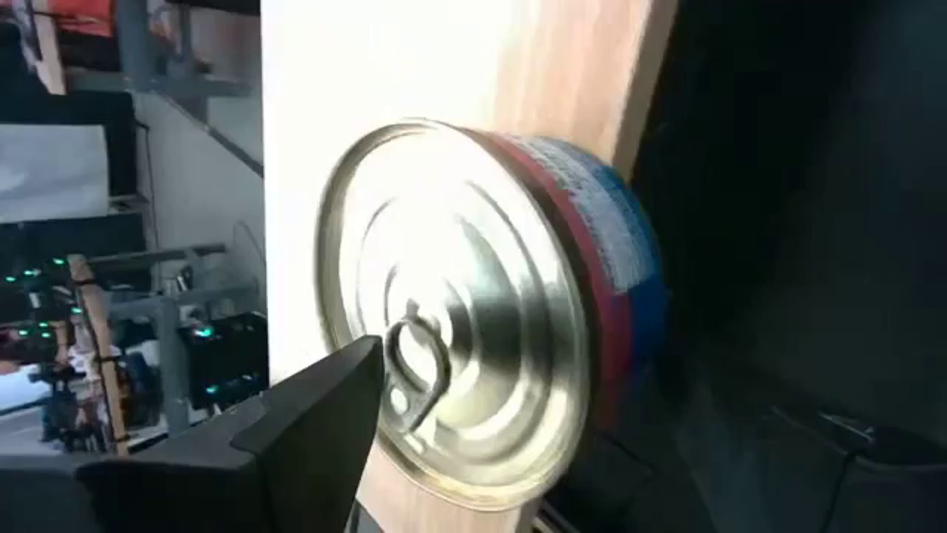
### Looking through the wrist camera, do I go up or down to face the can head-on?
up

